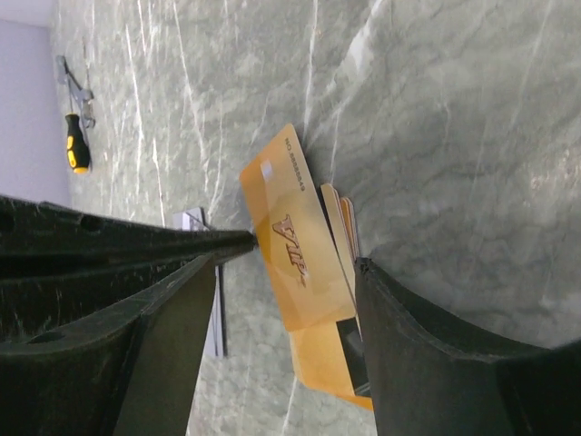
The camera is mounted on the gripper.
I want the one farther from the camera, the spot at pixel (329, 258) or the spot at pixel (576, 110). the spot at pixel (329, 258)
What distance is the spot at pixel (201, 371) from the camera at? 30.7 centimetres
What's the distance from my viewpoint to the spot at pixel (497, 106)? 10.4 centimetres
am i right that the spot at pixel (294, 73) is further from camera than the spot at pixel (132, 166) no
